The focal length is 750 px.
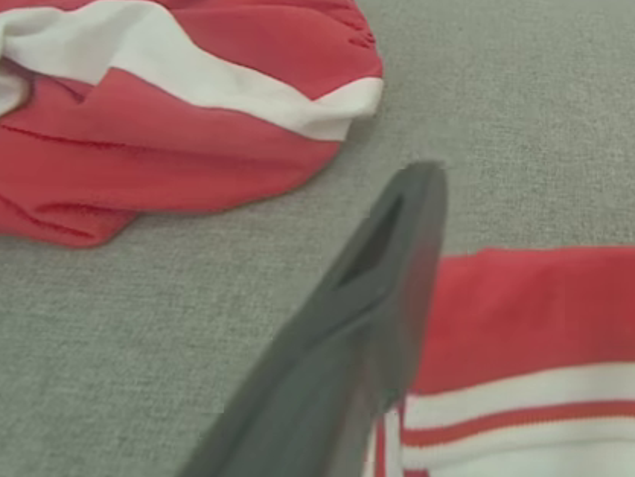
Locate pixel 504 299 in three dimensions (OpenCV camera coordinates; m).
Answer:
(0.040, 0.014, 0.161)

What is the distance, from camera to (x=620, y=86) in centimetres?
29.8

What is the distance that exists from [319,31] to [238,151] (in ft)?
0.195

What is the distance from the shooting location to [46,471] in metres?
0.201

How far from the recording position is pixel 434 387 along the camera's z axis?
0.159 m

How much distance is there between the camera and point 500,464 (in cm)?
16.0

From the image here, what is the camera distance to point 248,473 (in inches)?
2.81

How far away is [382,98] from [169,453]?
15.5 centimetres

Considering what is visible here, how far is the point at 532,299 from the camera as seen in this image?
0.161 metres

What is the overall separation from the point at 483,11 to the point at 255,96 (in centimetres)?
16.9

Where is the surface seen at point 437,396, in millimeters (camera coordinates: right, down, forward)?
(25, 34, 159)

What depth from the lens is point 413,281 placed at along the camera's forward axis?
0.301 feet

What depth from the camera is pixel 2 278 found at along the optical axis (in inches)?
9.62

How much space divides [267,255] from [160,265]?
30 mm

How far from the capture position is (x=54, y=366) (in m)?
0.221

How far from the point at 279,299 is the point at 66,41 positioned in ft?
0.332

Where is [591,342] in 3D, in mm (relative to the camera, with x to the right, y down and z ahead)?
(60, 24, 158)
